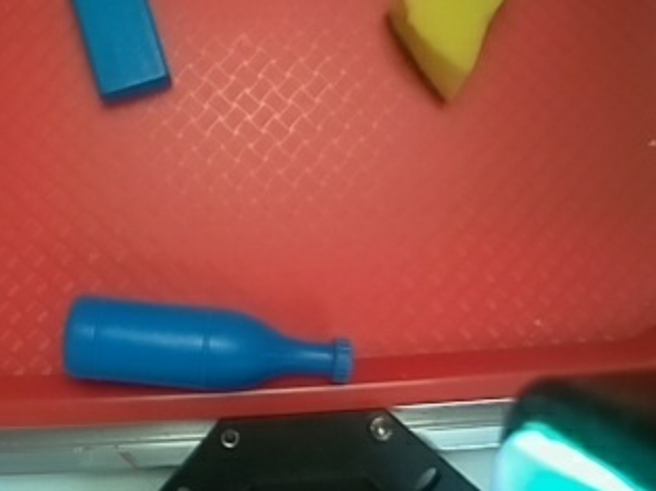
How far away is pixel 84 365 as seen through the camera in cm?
24.2

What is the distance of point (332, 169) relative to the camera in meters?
0.277

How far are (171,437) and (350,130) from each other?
0.465 ft

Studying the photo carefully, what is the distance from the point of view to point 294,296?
272mm

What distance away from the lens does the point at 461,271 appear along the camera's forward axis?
11.06 inches

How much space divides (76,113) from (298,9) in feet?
0.328

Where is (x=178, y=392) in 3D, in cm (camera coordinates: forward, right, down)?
(25.3, -5.5, 5.5)

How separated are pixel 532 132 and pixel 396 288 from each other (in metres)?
0.085

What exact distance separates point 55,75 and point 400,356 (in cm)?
17.7

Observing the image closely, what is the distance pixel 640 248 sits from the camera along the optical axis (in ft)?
0.951

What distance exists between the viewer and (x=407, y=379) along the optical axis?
0.260m

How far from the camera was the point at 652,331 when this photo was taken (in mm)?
286

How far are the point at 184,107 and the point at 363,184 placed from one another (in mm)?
78

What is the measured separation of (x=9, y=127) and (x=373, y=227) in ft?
0.496

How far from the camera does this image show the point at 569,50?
0.291m

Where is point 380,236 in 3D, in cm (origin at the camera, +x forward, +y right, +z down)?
(27.8, 2.1, -0.4)

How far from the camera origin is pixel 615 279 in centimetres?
28.8

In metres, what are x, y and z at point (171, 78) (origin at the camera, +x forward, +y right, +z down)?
(0.271, -0.062, -0.067)
